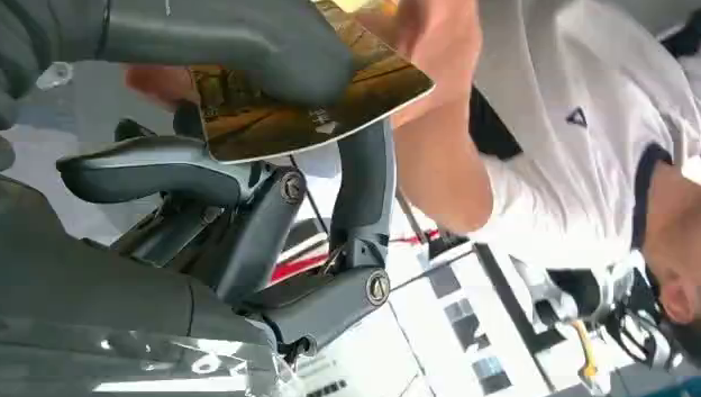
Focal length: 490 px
Input: Give me the depth of pixel <535, 100>. (in cm)
Output: 63.0
Input: What's the depth of pixel <658, 101> in this frame? (in cm)
Output: 69.2
Input: Let me know the depth of pixel <567, 215>. (in cm)
Output: 61.1
